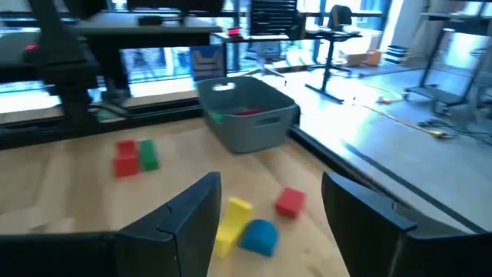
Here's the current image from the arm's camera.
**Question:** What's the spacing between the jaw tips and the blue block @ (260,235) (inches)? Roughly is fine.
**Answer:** 7 in, roughly.

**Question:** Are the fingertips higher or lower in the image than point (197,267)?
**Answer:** The fingertips are higher in the image.

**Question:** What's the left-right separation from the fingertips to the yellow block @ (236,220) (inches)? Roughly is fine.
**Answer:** 1 in to the left or so.

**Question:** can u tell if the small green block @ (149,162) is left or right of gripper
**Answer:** Easy: left.

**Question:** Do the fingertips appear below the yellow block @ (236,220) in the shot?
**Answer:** No.

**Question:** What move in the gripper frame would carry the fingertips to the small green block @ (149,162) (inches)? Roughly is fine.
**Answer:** The fingertips will meet the small green block @ (149,162) after a gripper-frame move of 7 in to the left, 4 in down and 10 in forward.

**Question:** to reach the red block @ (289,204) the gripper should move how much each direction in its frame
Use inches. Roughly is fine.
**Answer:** Looks like 1 in to the right, 5 in down and 7 in forward.

